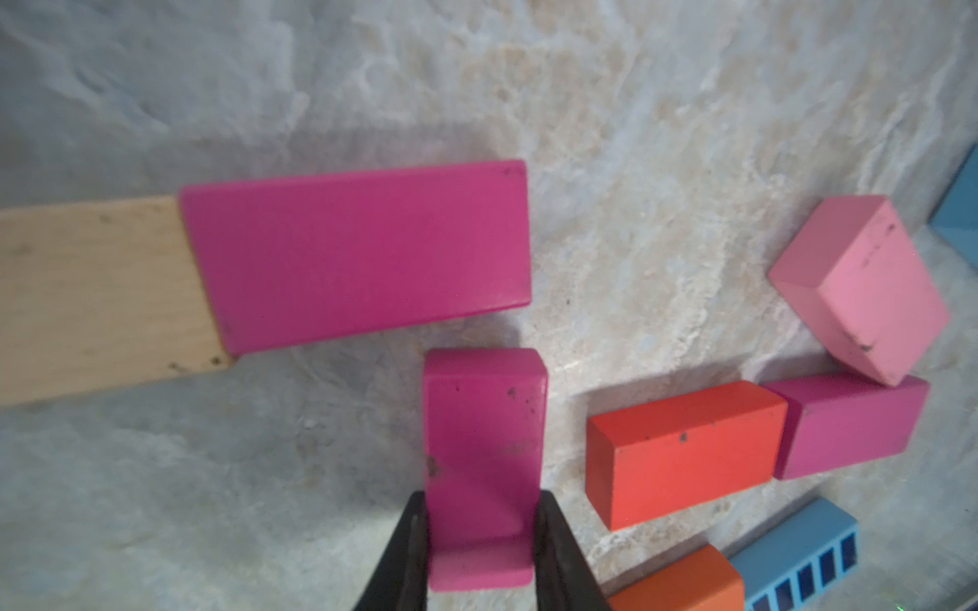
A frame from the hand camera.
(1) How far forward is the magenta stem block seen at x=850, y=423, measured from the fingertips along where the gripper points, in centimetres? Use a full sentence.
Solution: Ignoring sideways offset, the magenta stem block seen at x=850, y=423 is ahead of the fingertips along the gripper's axis by 2.4 centimetres.
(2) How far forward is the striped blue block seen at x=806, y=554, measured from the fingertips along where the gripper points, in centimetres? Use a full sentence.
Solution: Ignoring sideways offset, the striped blue block seen at x=806, y=554 is ahead of the fingertips along the gripper's axis by 1.9 centimetres.
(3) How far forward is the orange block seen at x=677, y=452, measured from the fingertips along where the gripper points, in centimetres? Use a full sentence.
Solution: Ignoring sideways offset, the orange block seen at x=677, y=452 is ahead of the fingertips along the gripper's axis by 0.9 centimetres.
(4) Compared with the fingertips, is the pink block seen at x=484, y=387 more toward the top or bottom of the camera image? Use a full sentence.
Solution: The pink block seen at x=484, y=387 is nearer the top of the camera image than the fingertips.
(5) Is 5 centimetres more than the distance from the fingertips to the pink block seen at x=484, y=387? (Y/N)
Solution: Y.
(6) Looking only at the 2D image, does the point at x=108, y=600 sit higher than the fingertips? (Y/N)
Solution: N.
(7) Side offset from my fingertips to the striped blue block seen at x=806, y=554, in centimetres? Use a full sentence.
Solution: The lateral move that lines the hand up with the striped blue block seen at x=806, y=554 is 13.1 centimetres to the right.
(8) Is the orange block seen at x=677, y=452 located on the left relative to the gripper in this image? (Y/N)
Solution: N.
